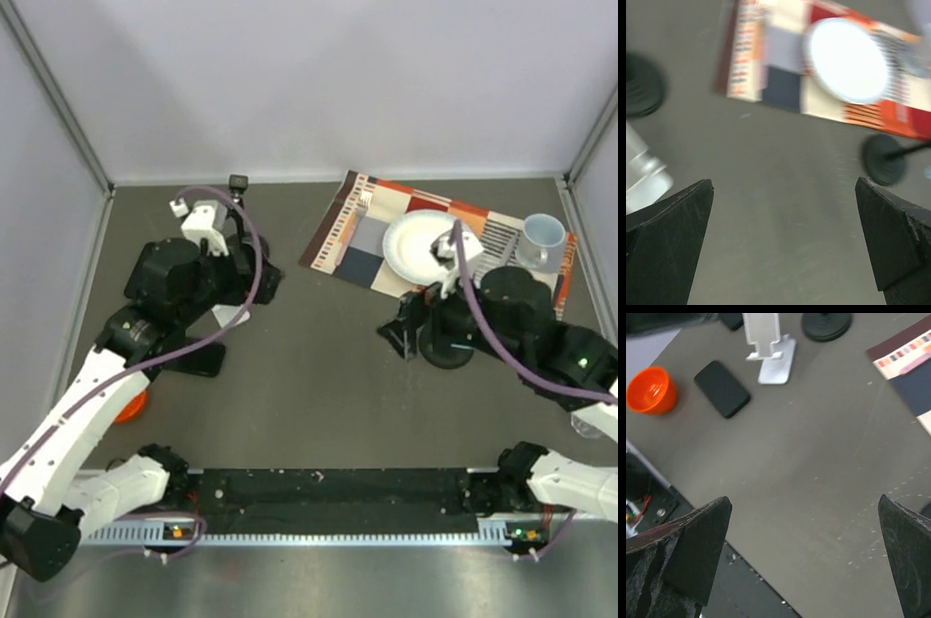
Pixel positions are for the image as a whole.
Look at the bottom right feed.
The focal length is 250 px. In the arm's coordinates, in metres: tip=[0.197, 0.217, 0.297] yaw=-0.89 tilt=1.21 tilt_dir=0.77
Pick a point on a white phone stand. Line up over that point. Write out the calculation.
White phone stand: pixel (770, 351)
Spot straight below the gripper: (846, 534)
Gap right in the image ≈ -0.124 m
Gap up in the image ≈ 0.335 m
Image right, in the arm's axes = (cos(yaw), sin(yaw)) = (cos(-0.89), sin(-0.89)) = (0.629, -0.777)
Image up, in the arm's axes = (-sin(yaw), cos(yaw)) = (0.777, 0.629)
Move = gap right × image right + gap up × image up = -0.124 × (0.629, -0.777) + 0.335 × (0.777, 0.629) = (0.182, 0.307) m
Goal = tip + move = (0.197, 0.217) + (0.182, 0.307) = (0.379, 0.524) m
Length of the move = √(0.182² + 0.307²) = 0.357 m
Lined up before the move (within 0.02 m)? 0.357 ≥ 0.02, so no
